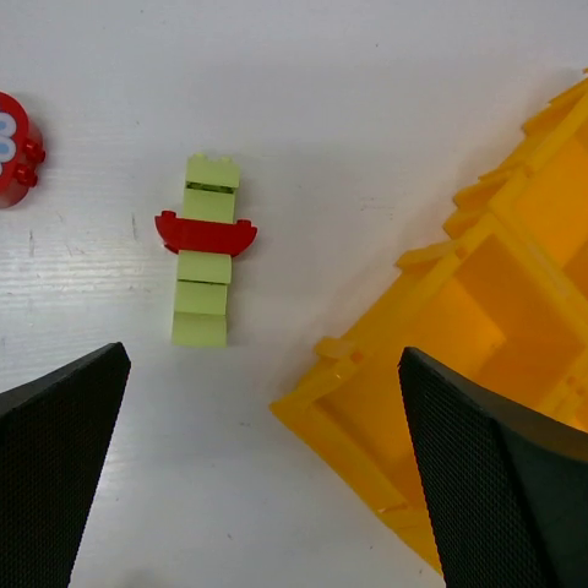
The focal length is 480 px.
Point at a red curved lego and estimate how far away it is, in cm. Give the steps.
Position in the image: (181, 233)
Endpoints: (157, 230), (253, 241)
Size in the image = √((253 - 157)² + (241 - 230)²) = 97 px
Physical size ≈ 5.9 cm
Depth = focal length × physical size / size in the image = 480 × 5.9 / 97 = 29.2 cm
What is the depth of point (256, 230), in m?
0.30
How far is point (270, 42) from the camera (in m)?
0.34
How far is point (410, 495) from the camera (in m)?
0.31
